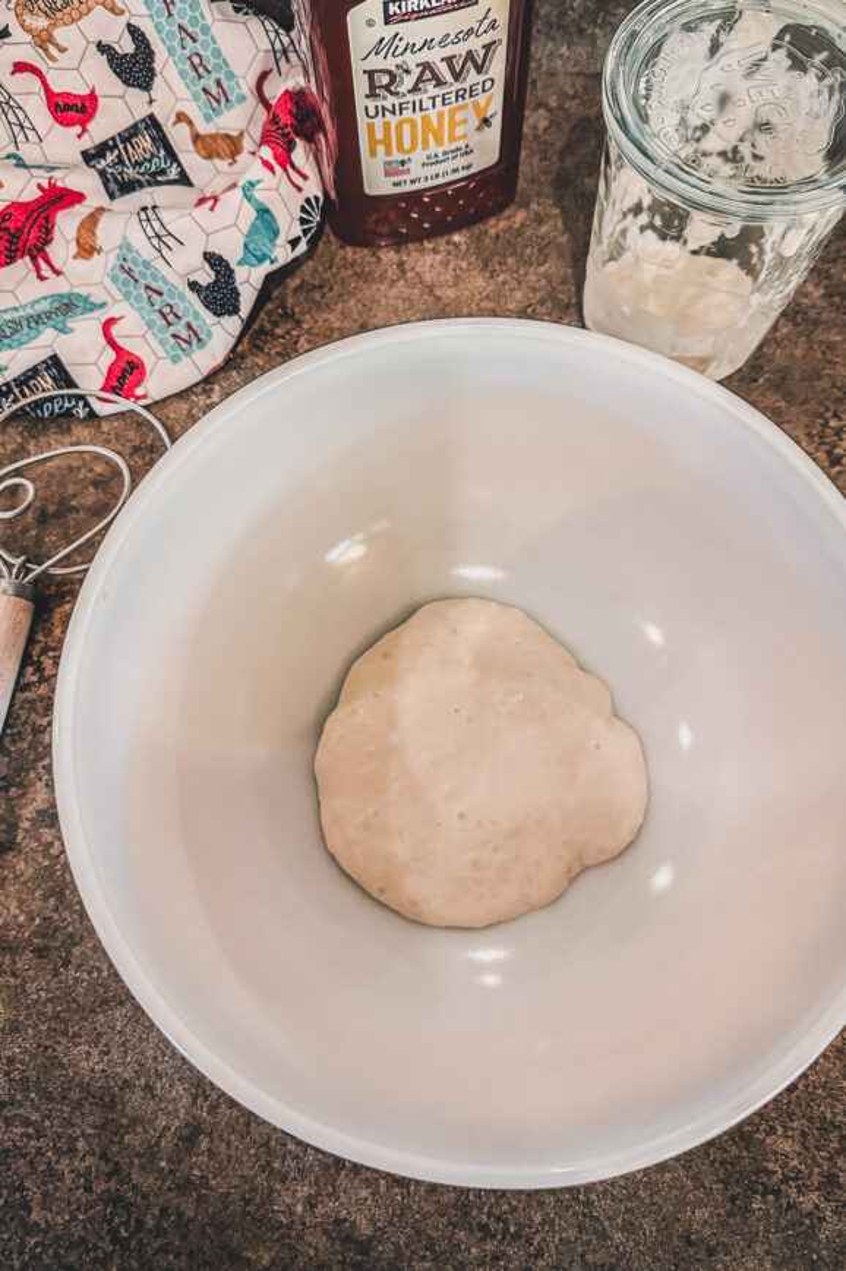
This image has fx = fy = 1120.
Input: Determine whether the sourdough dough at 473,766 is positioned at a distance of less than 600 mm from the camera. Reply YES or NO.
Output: YES
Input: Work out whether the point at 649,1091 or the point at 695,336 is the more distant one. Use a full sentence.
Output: Of the point at 649,1091 and the point at 695,336, the more remote from the camera is the point at 695,336.
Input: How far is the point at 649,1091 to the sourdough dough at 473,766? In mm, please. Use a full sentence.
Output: The distance from the point at 649,1091 to the sourdough dough at 473,766 is 147 mm.
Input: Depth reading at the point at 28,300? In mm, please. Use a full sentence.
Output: The z-distance from the camera to the point at 28,300 is 485 mm.
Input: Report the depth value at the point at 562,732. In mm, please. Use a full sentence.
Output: The point at 562,732 is at a depth of 483 mm.
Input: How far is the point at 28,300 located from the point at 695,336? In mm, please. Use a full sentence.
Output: The distance separating the point at 28,300 and the point at 695,336 is roughly 286 mm.
